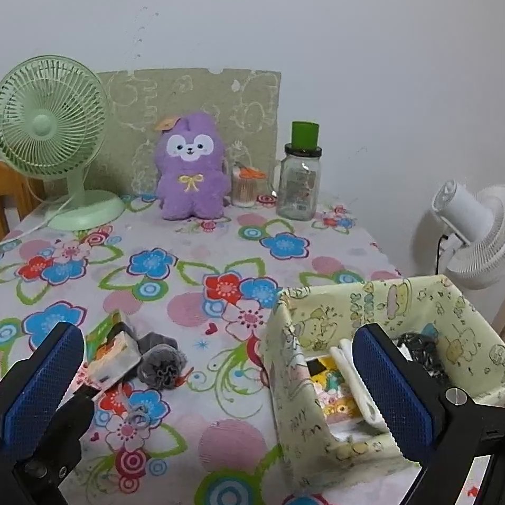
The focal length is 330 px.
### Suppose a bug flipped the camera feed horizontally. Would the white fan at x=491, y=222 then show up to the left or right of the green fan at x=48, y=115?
left

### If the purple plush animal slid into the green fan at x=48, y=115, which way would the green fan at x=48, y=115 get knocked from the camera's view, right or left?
left

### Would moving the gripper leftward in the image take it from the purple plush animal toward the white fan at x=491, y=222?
no

